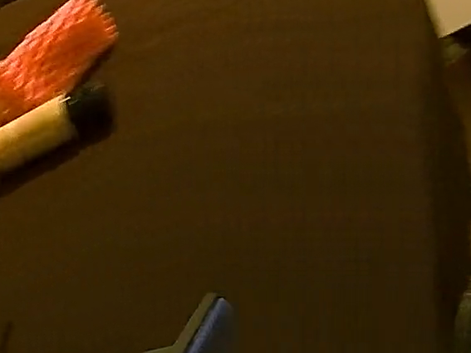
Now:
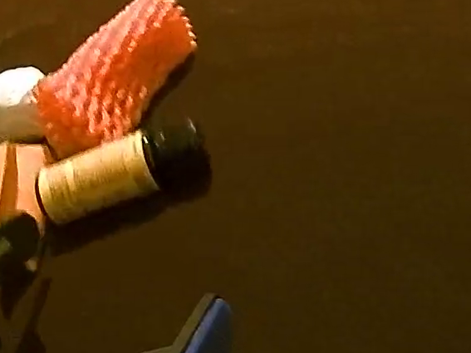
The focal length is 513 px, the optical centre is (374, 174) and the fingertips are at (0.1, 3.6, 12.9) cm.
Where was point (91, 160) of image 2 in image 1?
[27, 118]
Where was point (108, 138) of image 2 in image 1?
[41, 103]
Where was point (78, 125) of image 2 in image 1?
[18, 97]
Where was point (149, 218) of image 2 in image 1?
[71, 157]
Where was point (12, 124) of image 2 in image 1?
out of view
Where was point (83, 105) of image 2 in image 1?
[23, 82]
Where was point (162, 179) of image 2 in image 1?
[79, 127]
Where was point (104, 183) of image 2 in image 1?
[36, 133]
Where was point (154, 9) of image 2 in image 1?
[80, 7]
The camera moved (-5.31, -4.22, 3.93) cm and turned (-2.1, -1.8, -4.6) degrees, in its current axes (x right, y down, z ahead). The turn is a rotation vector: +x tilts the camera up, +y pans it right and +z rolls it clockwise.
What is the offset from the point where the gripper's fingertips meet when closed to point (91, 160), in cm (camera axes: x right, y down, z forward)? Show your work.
Match in image 1: (27, 118)
Lens distortion: too large to triangulate
Estimated depth ≈ 16.8 cm
Right of the camera ≈ -10.4 cm
Down from the camera ≈ -0.5 cm
From the fingertips = (right, down, depth) − fingertips = (-10.4, -0.5, 16.8) − (0.1, 3.6, 12.9) = (-10.5, -4.1, 3.9) cm
Between the fingers? no
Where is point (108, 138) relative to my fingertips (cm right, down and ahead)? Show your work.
Match in image 1: (41, 103)
Lens distortion: too large to triangulate
Estimated depth ≈ 18.6 cm
Right of the camera ≈ -10.7 cm
Down from the camera ≈ -1.5 cm
From the fingertips = (right, down, depth) − fingertips = (-10.7, -1.5, 18.6) − (0.1, 3.6, 12.9) = (-10.8, -5.1, 5.7) cm
Between the fingers? no
